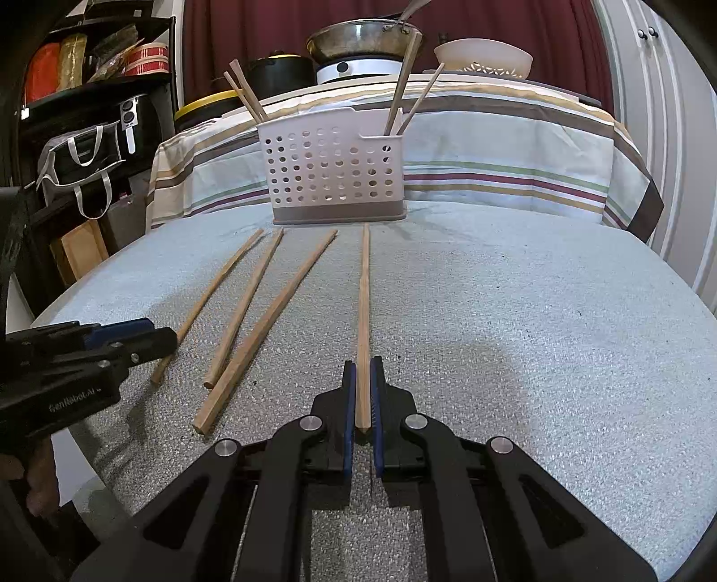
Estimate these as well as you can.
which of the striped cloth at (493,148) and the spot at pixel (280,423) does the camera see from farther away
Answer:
The striped cloth at (493,148).
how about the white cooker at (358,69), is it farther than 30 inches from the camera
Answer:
No.
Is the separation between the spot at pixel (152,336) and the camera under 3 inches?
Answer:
No.
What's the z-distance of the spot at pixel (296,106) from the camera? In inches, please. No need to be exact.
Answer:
17 inches.
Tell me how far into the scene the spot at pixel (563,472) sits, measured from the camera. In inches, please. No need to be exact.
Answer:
3 inches.
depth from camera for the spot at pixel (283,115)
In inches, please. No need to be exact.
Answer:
18 inches.
